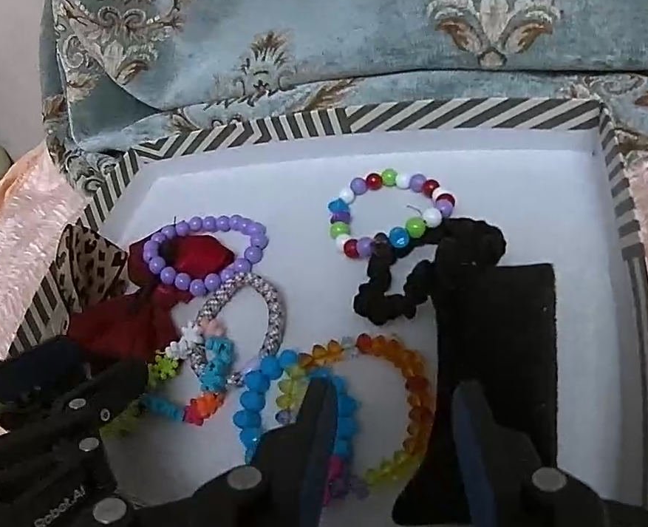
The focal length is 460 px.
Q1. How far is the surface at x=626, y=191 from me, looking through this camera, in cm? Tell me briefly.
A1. From the viewpoint of this photo, the surface at x=626, y=191 is 15.7 centimetres away.

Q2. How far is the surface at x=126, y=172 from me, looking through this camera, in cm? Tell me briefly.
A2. From the viewpoint of this photo, the surface at x=126, y=172 is 32.3 centimetres away.

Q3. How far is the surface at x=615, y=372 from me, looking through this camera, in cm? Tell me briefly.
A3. From the viewpoint of this photo, the surface at x=615, y=372 is 14.7 centimetres away.

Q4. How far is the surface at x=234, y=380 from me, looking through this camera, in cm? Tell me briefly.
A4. From the viewpoint of this photo, the surface at x=234, y=380 is 20.3 centimetres away.

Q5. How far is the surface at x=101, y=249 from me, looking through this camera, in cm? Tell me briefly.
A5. From the viewpoint of this photo, the surface at x=101, y=249 is 26.1 centimetres away.

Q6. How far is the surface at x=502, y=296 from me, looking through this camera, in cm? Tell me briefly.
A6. From the viewpoint of this photo, the surface at x=502, y=296 is 15.7 centimetres away.

